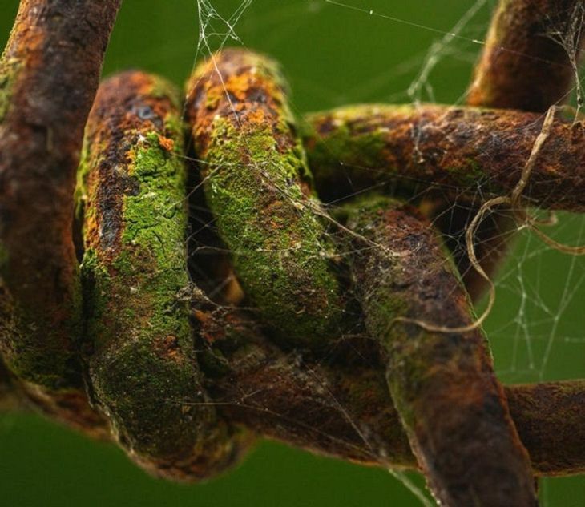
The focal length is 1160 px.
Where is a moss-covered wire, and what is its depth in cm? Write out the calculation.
Position in the image: (145, 283)
Edges: (119, 74), (167, 475)
Apparent size = sqrt((167 - 119)^2 + (475 - 74)^2) = 404 px
Actual size: about 1.1 cm
Depth = focal length * actual size / apparent size = 1160 * 1.1 / 404 = 3.2 cm
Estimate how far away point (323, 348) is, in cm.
3.3
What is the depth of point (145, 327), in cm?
3.2
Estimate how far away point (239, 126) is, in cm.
3.4
